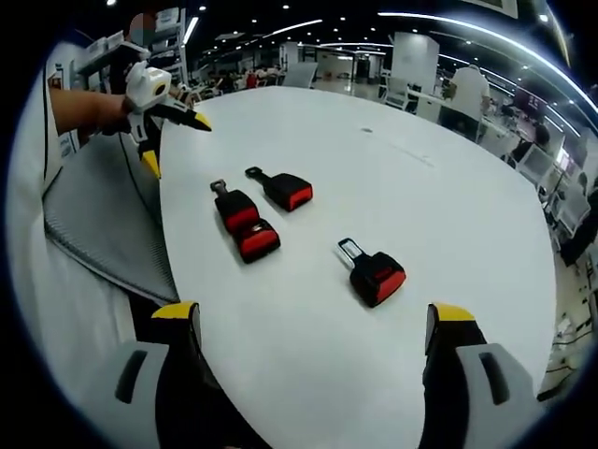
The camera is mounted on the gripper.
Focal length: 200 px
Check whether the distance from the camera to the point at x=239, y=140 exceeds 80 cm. No
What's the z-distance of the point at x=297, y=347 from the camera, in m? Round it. 0.17 m
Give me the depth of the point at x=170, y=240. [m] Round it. 0.26 m
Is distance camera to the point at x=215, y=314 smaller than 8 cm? No
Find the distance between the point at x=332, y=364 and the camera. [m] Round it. 0.16 m
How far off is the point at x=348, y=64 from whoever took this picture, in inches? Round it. 147 in
